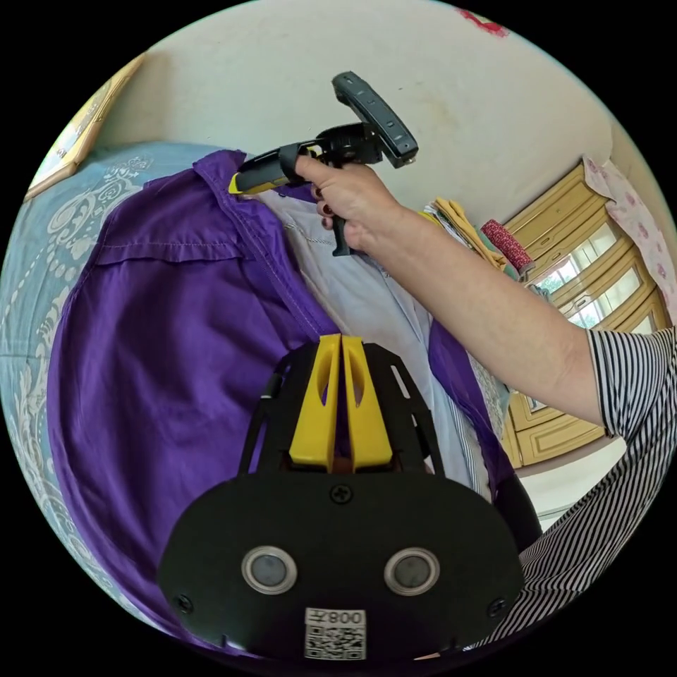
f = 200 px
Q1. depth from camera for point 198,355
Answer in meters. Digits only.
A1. 0.154

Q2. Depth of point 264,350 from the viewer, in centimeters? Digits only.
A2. 19.3

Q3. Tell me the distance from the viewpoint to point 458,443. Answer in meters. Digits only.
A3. 0.333

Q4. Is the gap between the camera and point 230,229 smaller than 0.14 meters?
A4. no

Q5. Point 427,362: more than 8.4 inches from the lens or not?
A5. yes

